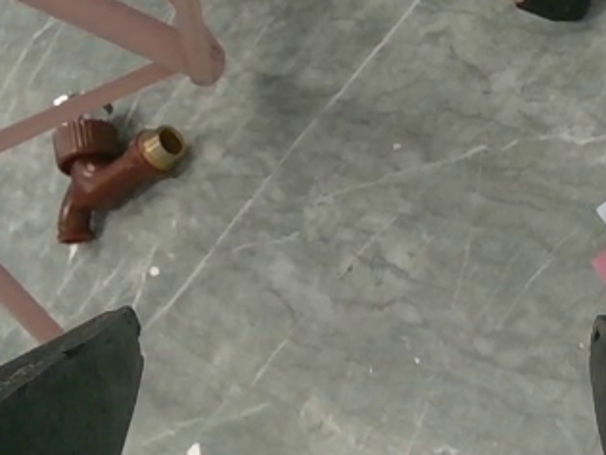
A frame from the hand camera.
the pink tripod legs @ (x=29, y=131) distance from lens:
16.0 inches
the point at (x=315, y=356) distance from lens:
14.9 inches
the point at (x=133, y=23) distance from lens:
15.2 inches
the point at (x=365, y=438) distance from lens:
13.7 inches
the point at (x=64, y=263) distance from lens:
21.3 inches
